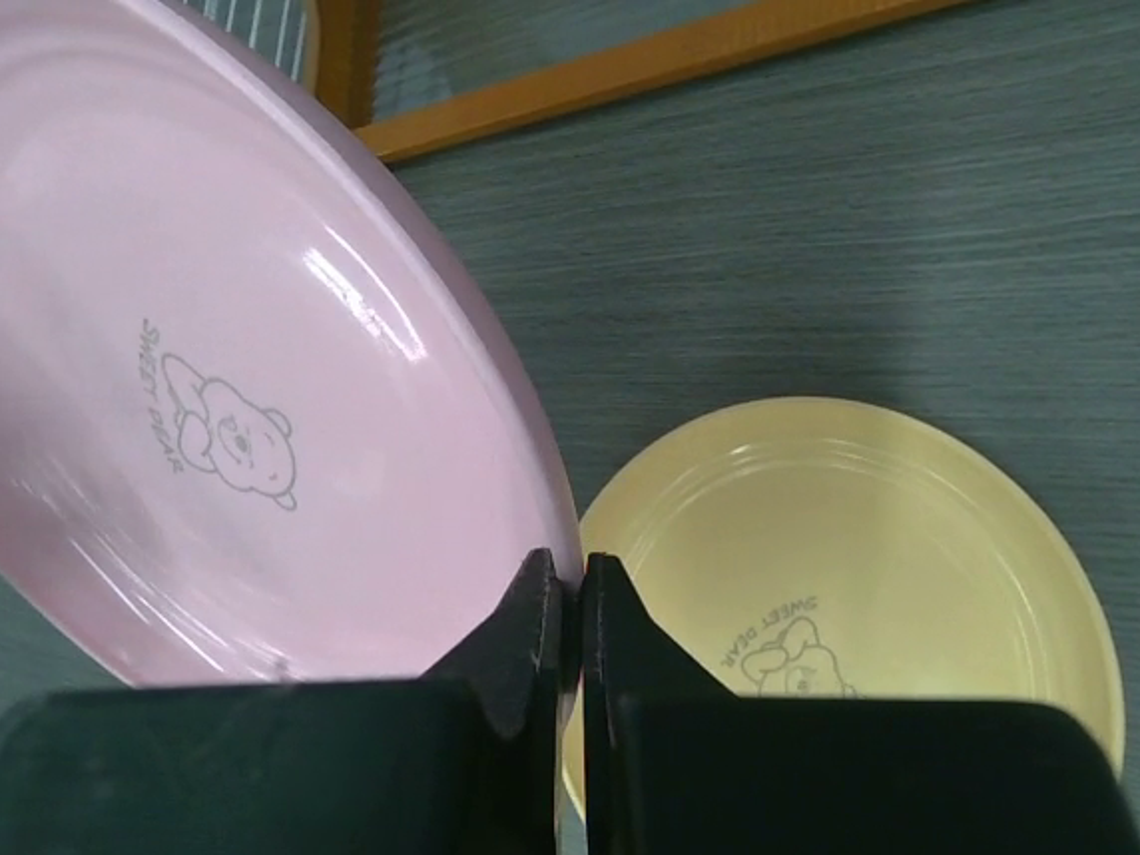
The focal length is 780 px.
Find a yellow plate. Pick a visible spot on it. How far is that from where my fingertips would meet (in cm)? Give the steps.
Where the fingertips would meet: pixel (578, 571), depth ≈ 14.9 cm
Yellow plate: pixel (850, 578), depth ≈ 27.2 cm
Forward = object depth - fingertip depth = 27.2 - 14.9 = 12.3 cm
Right of the fingertips ≈ 9.3 cm
Down from the fingertips ≈ 1.8 cm
Total distance = √(forward² + right² + down²) = √(12.3² + 9.3² + 1.8²) = 15.5 cm
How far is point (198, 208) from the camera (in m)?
0.139
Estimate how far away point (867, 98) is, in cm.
29.7
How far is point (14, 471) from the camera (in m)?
0.208
